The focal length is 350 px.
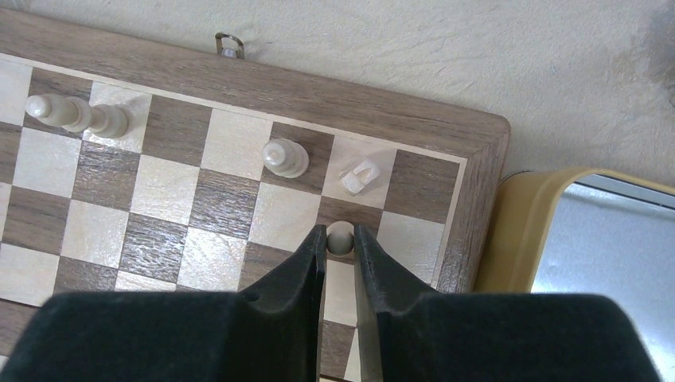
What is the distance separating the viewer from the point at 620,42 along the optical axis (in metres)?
0.18

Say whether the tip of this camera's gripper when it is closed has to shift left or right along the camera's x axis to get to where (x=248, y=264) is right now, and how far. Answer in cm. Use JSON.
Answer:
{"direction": "left", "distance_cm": 4.5}

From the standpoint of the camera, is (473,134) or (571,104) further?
(571,104)

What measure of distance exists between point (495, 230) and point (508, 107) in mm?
69

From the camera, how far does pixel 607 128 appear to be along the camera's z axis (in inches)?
7.36

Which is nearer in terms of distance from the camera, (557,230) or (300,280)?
(300,280)

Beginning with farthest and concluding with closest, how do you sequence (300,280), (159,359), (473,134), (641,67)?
(641,67) > (473,134) > (300,280) > (159,359)

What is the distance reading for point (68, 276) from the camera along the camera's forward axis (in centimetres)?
17.3

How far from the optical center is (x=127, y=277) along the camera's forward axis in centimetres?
17.2

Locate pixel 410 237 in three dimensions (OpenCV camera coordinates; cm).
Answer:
(3.2, 2.0, 16.8)

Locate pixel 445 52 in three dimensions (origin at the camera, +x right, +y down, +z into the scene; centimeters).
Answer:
(5.5, -7.9, 18.7)

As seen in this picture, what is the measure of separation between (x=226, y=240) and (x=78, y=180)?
3.18 inches

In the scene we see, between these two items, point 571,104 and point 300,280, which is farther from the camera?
point 571,104

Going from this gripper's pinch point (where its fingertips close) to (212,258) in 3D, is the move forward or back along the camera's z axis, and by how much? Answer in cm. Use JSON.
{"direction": "forward", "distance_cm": 2.1}

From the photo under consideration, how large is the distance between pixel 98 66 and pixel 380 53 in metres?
0.14

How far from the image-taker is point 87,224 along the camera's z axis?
0.17 m

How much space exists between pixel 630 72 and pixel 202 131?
0.23 meters

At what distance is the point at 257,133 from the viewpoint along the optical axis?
0.550 ft

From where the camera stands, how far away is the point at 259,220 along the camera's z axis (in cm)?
16.9

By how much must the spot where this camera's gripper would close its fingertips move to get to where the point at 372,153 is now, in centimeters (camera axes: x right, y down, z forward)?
(1.5, -3.6, 1.7)

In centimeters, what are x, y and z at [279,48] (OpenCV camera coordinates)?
(-3.5, -8.2, 19.0)

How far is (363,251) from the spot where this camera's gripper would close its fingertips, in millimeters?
41

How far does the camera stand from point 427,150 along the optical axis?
16.6 cm

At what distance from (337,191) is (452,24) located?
4.41 inches

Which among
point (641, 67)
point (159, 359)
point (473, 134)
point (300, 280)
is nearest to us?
point (159, 359)

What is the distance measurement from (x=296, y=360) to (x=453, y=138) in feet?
0.43

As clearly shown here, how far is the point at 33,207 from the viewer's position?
6.78 inches
